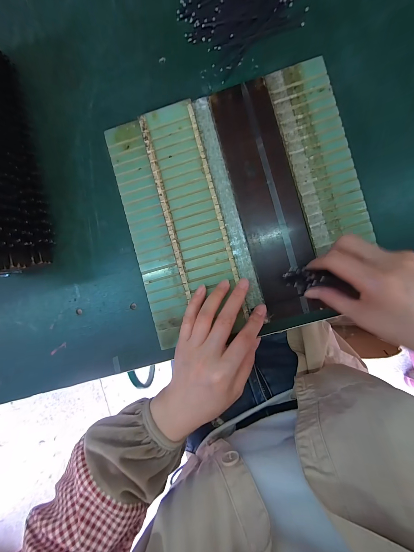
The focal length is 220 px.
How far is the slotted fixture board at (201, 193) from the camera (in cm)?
25.1
